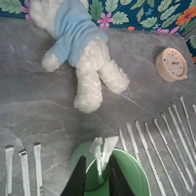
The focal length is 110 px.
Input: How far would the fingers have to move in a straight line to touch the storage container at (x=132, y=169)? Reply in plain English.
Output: Distance from the fingertips to the storage container at (x=132, y=169): 104mm.
